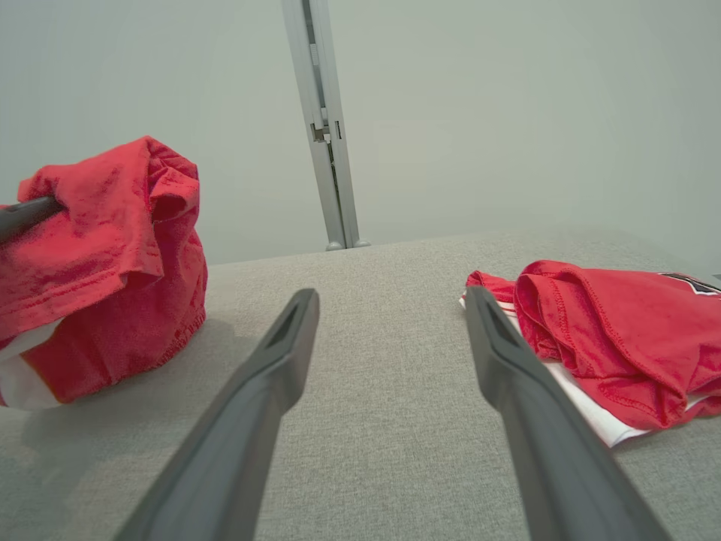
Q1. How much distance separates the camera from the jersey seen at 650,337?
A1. It's about 9.7 inches away.

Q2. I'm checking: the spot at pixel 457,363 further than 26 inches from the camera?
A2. no

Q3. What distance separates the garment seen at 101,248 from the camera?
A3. It's roughly 8.6 inches from the lens.

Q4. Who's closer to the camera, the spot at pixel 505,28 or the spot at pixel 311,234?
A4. The closer one is the spot at pixel 505,28.

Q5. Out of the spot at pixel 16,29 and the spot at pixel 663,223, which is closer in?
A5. The spot at pixel 16,29 is nearer the lens.

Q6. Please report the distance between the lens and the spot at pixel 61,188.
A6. I'd estimate 8.9 inches.

